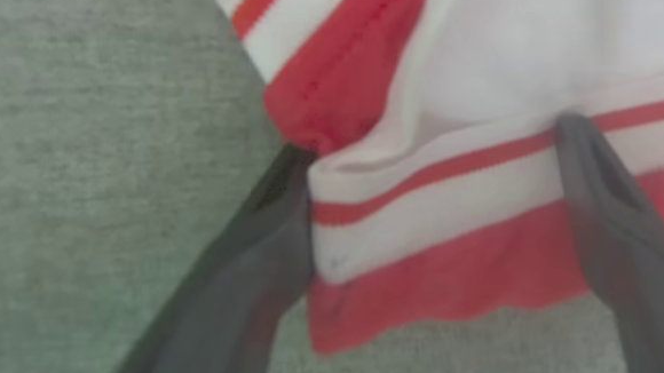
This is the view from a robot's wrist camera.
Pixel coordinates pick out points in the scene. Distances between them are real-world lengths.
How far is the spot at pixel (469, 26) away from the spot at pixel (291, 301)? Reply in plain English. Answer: The 3D distance between the spot at pixel (469, 26) and the spot at pixel (291, 301) comes to 5.2 cm.
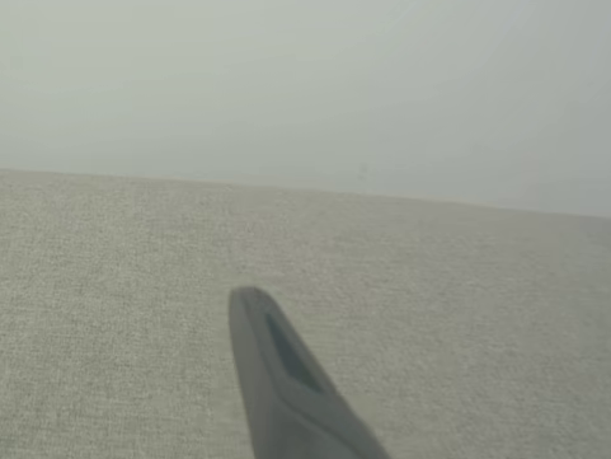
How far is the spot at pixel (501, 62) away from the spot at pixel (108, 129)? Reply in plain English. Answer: The 3D distance between the spot at pixel (501, 62) and the spot at pixel (108, 129) comes to 39.3 cm.
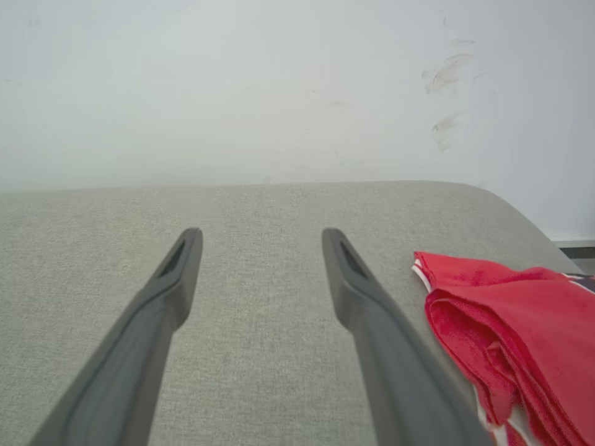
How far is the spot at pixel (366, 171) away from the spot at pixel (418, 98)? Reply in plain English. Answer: The 3D distance between the spot at pixel (366, 171) and the spot at pixel (418, 98) comes to 16.5 cm.
